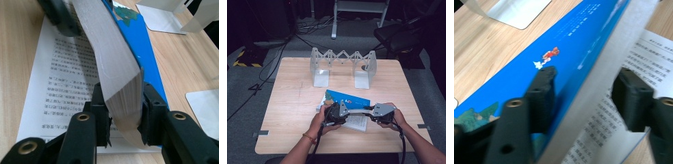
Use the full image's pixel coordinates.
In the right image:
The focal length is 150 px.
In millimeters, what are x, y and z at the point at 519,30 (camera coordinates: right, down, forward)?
(-79, -93, 273)

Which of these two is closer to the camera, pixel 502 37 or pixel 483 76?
pixel 483 76

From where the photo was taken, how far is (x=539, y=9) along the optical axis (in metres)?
0.283

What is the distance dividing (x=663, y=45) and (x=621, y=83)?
13.7 centimetres

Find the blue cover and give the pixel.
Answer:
(566, 51)

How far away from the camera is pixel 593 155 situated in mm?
142

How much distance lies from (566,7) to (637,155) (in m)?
0.250

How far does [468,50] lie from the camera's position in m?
0.291

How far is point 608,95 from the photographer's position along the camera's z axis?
16.4cm

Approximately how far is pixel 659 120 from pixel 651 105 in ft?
0.033

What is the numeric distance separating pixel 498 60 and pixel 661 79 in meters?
0.236

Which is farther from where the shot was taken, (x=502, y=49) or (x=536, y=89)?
(x=502, y=49)

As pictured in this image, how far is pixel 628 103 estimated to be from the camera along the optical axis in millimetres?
72

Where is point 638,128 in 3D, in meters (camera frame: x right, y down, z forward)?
(0.039, 0.024, 0.074)

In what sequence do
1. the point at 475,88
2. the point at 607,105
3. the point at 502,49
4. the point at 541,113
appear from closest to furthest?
1. the point at 541,113
2. the point at 607,105
3. the point at 475,88
4. the point at 502,49

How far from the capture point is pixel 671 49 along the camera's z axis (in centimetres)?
16.6

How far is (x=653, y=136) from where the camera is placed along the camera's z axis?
66mm

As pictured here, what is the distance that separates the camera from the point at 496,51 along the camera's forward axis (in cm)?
26.5
